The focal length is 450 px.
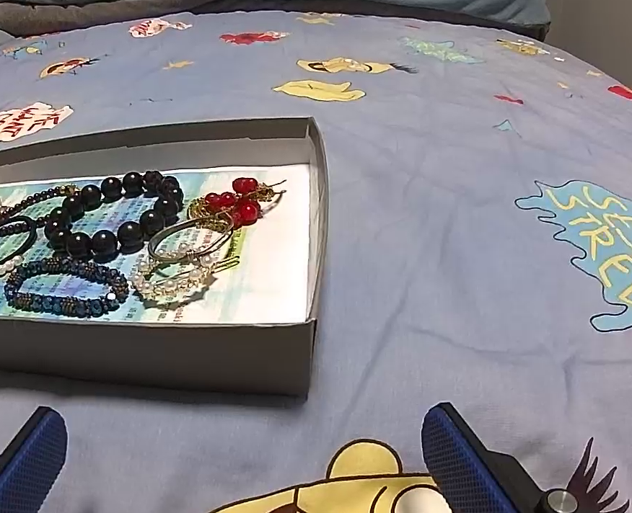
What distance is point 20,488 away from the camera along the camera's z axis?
6.8cm

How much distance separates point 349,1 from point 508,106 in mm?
776

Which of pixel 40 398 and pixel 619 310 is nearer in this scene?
pixel 40 398

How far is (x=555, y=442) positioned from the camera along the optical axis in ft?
0.44

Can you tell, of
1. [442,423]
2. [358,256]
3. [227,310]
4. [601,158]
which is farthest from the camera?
[601,158]

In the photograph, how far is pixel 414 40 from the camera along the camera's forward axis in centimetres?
73.7

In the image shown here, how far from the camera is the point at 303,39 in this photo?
0.72m

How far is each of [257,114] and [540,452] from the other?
13.79 inches

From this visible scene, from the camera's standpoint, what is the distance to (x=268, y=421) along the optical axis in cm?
14.2

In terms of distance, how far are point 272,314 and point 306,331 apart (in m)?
0.05

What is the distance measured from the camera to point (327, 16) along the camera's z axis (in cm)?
96.9

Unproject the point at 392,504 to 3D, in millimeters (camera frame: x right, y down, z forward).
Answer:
(27, 76, 122)

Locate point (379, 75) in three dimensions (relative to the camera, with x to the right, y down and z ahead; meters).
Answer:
(0.085, -0.227, 0.524)

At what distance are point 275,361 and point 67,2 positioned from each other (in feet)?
4.36

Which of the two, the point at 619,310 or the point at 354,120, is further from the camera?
the point at 354,120

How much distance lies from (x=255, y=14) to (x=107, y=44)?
40.0 centimetres

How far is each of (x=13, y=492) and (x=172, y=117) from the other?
15.08 inches

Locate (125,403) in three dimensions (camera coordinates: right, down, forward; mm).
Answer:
(-68, 53, 143)

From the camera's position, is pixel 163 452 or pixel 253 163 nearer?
pixel 163 452

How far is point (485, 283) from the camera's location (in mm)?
206

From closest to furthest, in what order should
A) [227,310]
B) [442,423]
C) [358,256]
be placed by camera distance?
[442,423] → [227,310] → [358,256]

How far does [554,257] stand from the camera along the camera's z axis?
0.751 feet

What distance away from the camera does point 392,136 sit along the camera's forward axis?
0.35 metres
